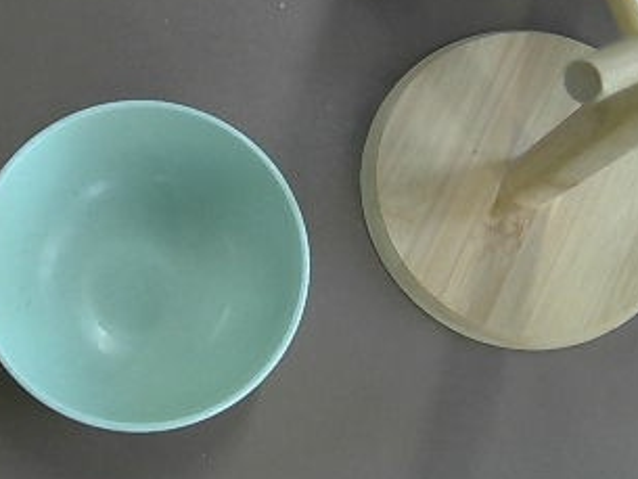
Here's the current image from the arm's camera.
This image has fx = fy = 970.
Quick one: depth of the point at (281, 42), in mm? 466
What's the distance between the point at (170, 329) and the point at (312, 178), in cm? 9.8
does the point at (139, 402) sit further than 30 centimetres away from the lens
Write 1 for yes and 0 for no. 1
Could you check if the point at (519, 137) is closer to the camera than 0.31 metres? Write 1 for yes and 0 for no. 0
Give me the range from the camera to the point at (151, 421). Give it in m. 0.367
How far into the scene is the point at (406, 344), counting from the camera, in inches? 17.6
